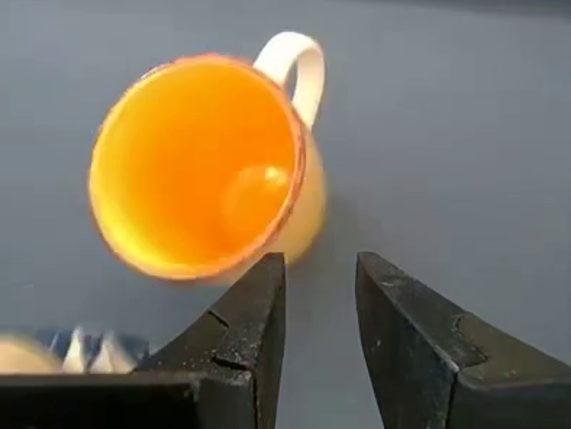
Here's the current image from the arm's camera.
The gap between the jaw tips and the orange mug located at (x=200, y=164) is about 13.6 cm.
